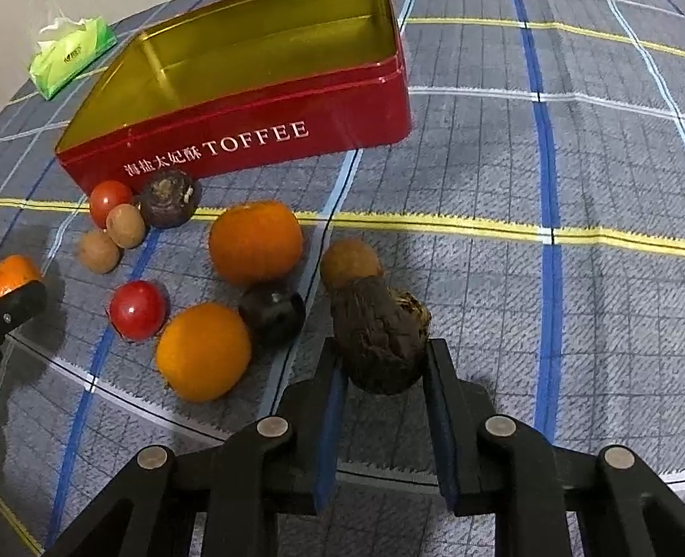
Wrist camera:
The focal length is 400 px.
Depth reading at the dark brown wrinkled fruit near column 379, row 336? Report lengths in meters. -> 0.109 meters
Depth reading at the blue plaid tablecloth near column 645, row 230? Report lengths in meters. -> 0.151 meters
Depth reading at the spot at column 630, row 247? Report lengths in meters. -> 0.149 meters
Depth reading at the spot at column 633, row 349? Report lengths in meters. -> 0.129 meters
